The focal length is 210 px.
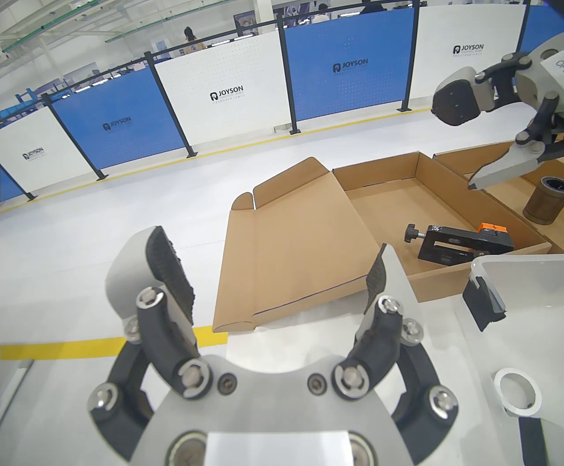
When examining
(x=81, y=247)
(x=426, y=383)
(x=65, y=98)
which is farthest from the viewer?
(x=65, y=98)

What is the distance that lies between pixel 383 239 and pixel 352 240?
0.330 ft

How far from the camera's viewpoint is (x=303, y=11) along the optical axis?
255.8cm

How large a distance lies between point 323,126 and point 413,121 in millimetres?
989

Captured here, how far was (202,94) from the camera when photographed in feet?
7.714

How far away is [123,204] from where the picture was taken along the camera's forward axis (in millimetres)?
2035

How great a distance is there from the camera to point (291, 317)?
316 millimetres

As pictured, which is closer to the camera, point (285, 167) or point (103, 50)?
point (285, 167)

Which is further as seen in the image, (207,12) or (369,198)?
(207,12)

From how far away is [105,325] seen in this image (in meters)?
1.060

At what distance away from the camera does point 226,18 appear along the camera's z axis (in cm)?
249.8

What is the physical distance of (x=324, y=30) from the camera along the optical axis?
6.890 ft

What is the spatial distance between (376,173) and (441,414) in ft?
1.723

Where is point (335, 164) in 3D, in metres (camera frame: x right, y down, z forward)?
(0.476, -0.607, 1.889)

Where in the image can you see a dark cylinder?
(544, 201)

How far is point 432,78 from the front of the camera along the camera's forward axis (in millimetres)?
2516

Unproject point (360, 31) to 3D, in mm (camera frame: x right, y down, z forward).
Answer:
(834, -2119, 2122)

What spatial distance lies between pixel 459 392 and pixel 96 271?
6.228ft
